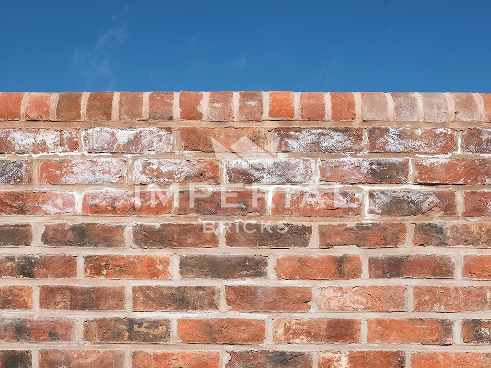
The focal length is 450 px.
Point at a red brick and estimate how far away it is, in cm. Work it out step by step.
Location: (221, 330)
Endpoints: (177, 329), (264, 331)
Size in pixels = sqrt((264 - 177)^2 + (331 - 329)^2) = 87 px
True size ≈ 21.5 cm
Distance from the camera = focal length * true size / size in pixels = 450 * 21.5 / 87 = 111.2 cm
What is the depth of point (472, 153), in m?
1.104
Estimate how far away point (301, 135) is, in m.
1.103
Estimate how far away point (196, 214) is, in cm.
110.3
